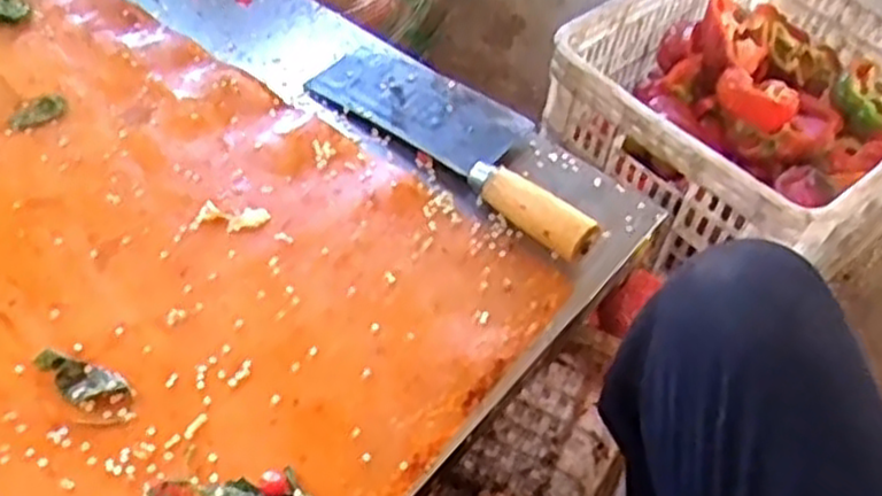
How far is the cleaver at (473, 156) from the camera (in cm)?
64.7
